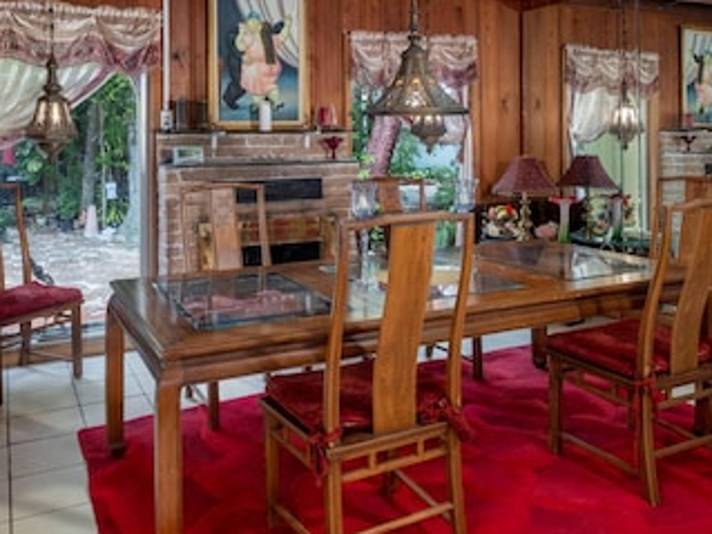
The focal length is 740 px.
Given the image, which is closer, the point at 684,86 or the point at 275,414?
the point at 275,414

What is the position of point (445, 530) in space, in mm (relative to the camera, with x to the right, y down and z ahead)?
(298, 862, 2534)

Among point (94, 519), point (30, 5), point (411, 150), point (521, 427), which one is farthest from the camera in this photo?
point (411, 150)

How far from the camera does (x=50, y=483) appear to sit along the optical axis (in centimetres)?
294

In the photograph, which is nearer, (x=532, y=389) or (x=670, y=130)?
(x=532, y=389)

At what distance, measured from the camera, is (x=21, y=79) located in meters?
4.39

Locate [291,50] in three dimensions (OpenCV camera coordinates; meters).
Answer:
(-0.45, -1.51, 5.01)

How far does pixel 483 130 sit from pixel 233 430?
342 cm

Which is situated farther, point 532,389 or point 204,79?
point 204,79

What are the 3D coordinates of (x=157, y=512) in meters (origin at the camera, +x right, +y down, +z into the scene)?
(-0.54, 0.66, 2.11)

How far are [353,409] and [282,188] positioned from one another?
112 inches

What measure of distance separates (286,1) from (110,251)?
6.81 feet

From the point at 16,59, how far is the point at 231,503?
3.03 metres

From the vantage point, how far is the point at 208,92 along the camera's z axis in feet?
15.7

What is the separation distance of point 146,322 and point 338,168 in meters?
2.84

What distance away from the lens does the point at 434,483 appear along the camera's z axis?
283cm

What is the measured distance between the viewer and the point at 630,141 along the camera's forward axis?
623cm

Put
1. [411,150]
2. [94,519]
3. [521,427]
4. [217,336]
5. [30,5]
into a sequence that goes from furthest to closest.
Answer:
[411,150], [30,5], [521,427], [94,519], [217,336]

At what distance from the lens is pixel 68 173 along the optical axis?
15.6 ft

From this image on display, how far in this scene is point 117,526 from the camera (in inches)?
102

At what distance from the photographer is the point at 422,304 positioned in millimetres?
2166

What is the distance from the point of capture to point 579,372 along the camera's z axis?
291 cm

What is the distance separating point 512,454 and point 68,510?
66.8 inches
